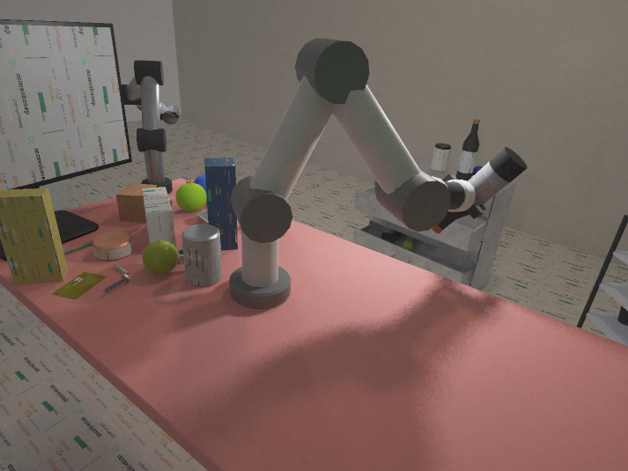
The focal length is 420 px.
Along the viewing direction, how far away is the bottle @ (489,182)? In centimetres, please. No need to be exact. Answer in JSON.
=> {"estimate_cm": 86}
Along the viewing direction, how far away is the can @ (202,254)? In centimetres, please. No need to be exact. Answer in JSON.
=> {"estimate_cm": 81}
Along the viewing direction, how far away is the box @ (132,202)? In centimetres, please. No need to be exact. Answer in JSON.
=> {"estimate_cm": 107}
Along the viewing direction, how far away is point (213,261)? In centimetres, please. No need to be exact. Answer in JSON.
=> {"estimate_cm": 83}
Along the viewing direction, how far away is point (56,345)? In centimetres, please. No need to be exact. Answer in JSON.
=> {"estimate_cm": 182}
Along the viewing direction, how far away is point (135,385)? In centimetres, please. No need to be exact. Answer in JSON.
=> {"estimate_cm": 61}
